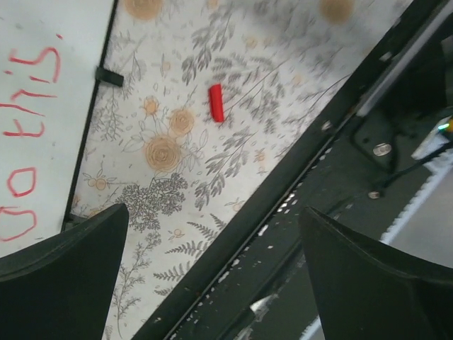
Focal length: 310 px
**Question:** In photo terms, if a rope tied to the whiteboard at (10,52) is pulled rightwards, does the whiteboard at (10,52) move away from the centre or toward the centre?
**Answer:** toward the centre

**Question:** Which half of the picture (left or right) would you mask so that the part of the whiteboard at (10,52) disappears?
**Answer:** left

